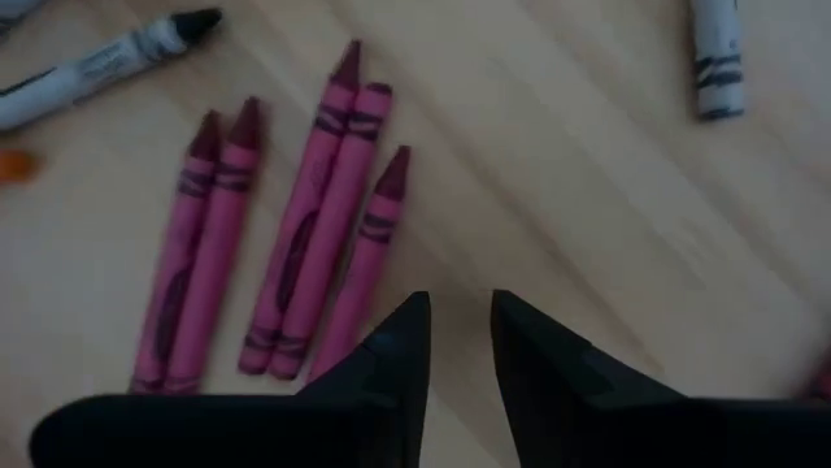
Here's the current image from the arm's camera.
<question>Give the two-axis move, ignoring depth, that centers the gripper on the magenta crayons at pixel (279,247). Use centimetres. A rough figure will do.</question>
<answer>5 cm left / 1 cm up</answer>
